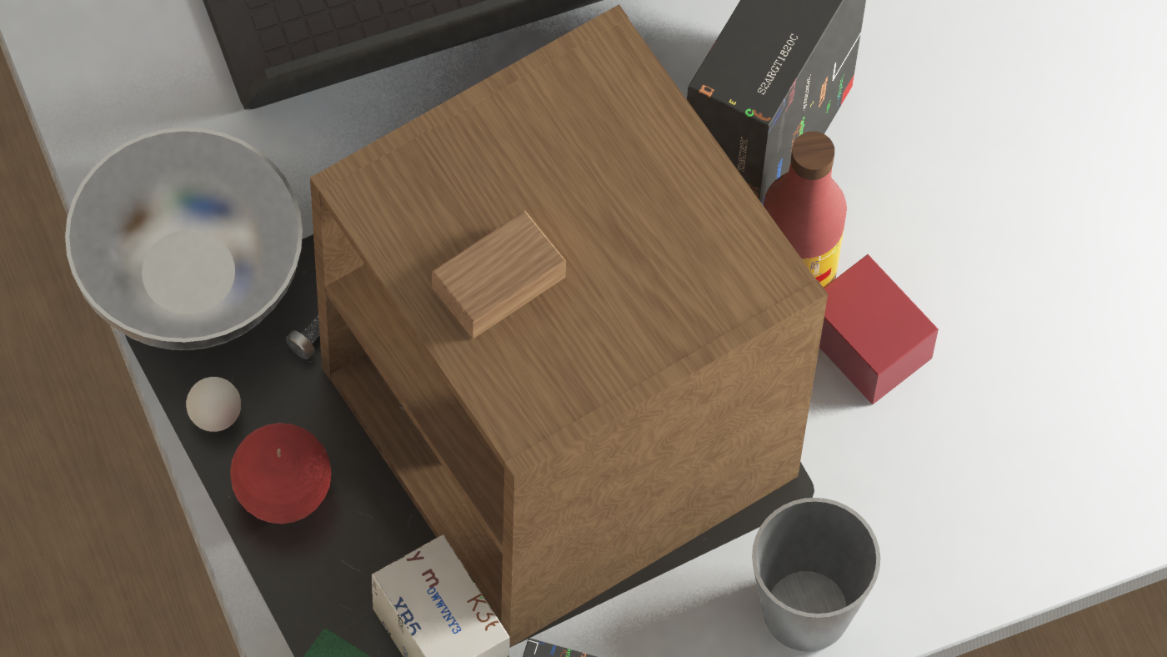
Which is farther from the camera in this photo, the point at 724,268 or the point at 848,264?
the point at 848,264

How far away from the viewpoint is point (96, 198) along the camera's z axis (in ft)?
12.005

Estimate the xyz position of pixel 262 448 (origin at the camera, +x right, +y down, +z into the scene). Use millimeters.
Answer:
(-229, 86, 3560)

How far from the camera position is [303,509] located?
356.7cm

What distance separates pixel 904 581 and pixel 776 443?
15.2 centimetres

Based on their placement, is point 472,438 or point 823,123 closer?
point 472,438

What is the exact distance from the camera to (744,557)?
3605 millimetres

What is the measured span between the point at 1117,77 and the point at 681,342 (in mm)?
598

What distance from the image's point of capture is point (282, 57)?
374.6 centimetres

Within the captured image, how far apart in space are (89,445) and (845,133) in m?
0.931

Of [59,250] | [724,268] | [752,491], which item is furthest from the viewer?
[59,250]

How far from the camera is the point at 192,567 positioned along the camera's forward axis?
4338 mm

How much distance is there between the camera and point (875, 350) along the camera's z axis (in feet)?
11.855

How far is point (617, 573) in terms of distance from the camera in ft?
11.723

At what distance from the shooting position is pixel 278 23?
12.332ft

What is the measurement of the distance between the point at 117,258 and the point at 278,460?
0.752 feet

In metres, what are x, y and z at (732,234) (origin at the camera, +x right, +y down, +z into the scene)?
(0.100, -0.063, 3.353)
